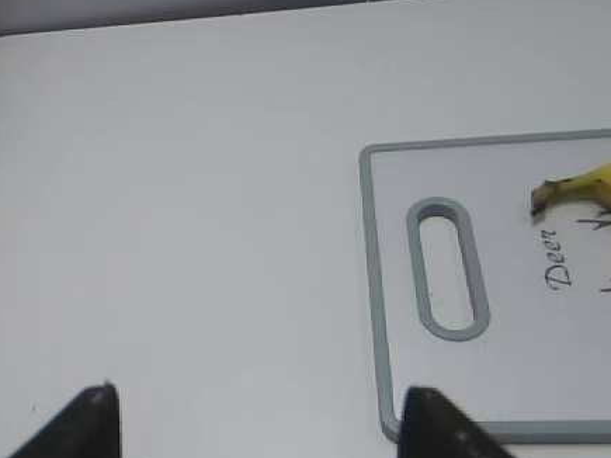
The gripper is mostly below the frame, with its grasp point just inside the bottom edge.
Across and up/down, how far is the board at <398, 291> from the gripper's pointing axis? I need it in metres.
right by 0.091 metres, down by 0.098 metres
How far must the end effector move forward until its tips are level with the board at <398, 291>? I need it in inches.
11.5 inches
